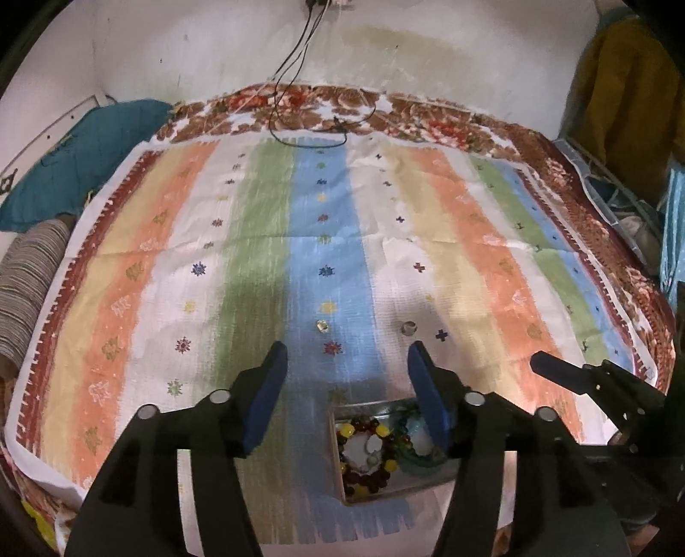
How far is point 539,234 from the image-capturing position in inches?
20.49

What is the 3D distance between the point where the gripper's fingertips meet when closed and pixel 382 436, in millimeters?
161

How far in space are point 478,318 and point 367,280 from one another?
17.4 centimetres

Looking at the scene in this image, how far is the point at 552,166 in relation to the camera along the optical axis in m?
0.762

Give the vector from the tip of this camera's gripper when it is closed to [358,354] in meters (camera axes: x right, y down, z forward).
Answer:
(0.014, 0.050, 0.174)

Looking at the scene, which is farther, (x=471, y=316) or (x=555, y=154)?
(x=555, y=154)

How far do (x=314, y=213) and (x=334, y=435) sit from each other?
0.352 meters

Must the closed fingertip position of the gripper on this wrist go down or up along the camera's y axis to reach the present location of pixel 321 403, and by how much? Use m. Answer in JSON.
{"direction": "down", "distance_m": 0.096}

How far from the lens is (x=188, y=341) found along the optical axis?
275mm

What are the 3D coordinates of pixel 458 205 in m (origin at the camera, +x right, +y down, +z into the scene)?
(0.241, -0.169, 0.519)

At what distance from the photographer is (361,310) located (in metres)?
0.340

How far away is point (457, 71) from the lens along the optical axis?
0.690 m

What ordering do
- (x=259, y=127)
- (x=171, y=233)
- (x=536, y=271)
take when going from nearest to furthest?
(x=171, y=233)
(x=536, y=271)
(x=259, y=127)

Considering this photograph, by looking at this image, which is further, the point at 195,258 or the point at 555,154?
the point at 555,154

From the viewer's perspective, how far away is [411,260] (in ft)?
1.306

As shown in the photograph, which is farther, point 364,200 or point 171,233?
point 364,200

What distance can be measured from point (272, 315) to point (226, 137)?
57.1 cm

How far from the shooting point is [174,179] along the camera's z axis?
468 mm

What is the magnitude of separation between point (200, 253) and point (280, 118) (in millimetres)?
546

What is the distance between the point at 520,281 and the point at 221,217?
21.59 inches

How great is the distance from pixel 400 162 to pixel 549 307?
0.466 meters

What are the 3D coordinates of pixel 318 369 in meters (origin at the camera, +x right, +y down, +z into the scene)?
(-0.033, 0.098, 0.288)

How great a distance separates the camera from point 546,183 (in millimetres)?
739

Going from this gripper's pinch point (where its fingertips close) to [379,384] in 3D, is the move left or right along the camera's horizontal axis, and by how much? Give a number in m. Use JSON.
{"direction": "right", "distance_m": 0.037}

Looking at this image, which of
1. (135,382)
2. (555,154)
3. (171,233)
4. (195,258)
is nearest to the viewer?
(135,382)

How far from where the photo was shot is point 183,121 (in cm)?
61.6

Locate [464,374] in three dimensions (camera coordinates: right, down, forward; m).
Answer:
(0.149, 0.116, 0.296)
